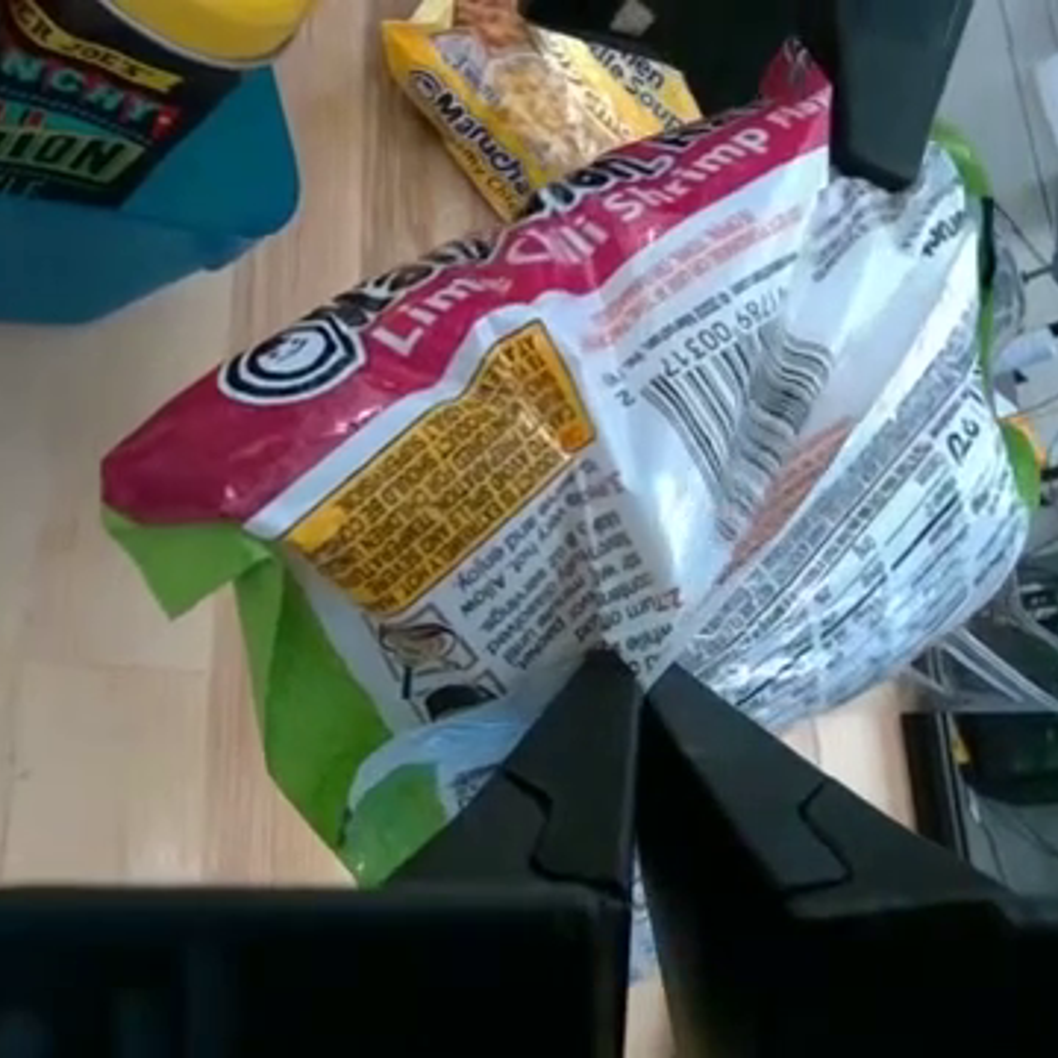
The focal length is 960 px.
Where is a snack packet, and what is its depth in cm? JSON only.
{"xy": [621, 436], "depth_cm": 10.6}
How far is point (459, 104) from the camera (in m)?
0.321
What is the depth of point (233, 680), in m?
0.240
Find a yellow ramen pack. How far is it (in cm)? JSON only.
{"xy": [530, 98], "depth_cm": 32.9}
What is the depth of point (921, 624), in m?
0.134
